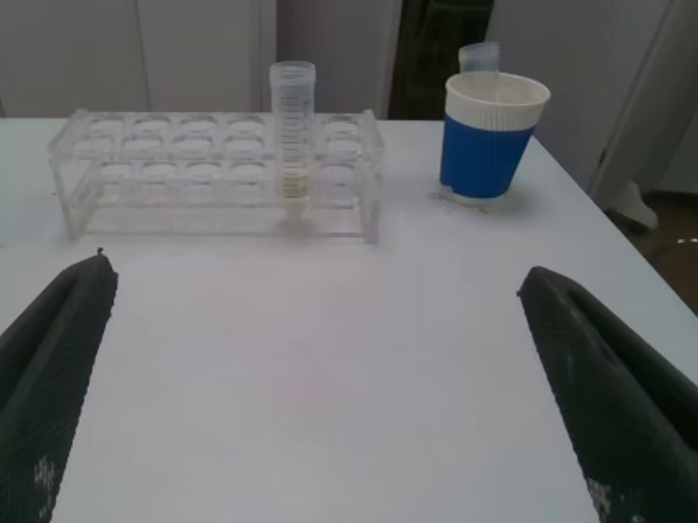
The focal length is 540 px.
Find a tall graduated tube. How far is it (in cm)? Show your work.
Position in the image: (294, 76)
Edge pixels: (292, 61), (292, 213)
Apparent span = 213 - 61 = 152 px
True span ≈ 10.4 cm
Depth = focal length · true span / apparent span = 540 · 10.4 / 152 = 36.9 cm
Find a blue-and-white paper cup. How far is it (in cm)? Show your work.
Position in the image: (487, 162)
Edge pixels: (491, 198), (499, 73)
Apparent span = √((499 - 491)² + (198 - 73)²) = 125 px
True span ≈ 10.1 cm
Depth = focal length · true span / apparent span = 540 · 10.1 / 125 = 43.6 cm
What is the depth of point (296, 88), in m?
0.356
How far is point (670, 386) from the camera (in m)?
0.085
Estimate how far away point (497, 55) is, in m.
0.427
